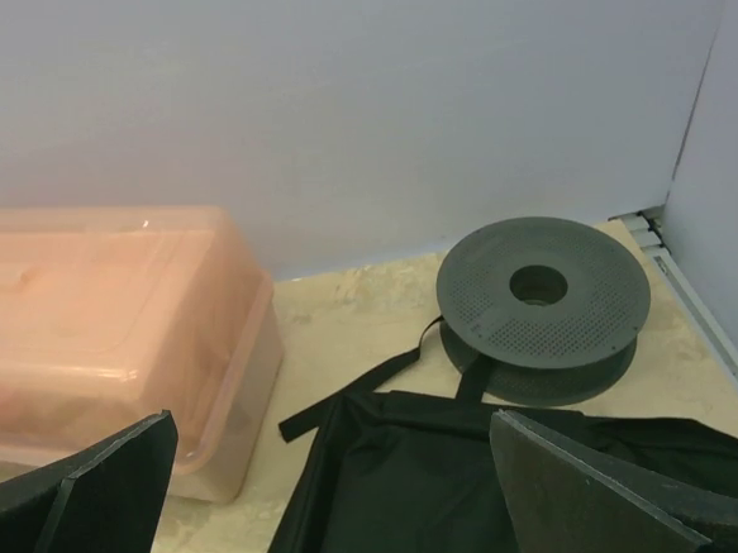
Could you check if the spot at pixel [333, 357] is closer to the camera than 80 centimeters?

Yes.

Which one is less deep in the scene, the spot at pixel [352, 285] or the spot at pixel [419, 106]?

It's the spot at pixel [419, 106].

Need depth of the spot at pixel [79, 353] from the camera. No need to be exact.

Looks like 38 centimeters.

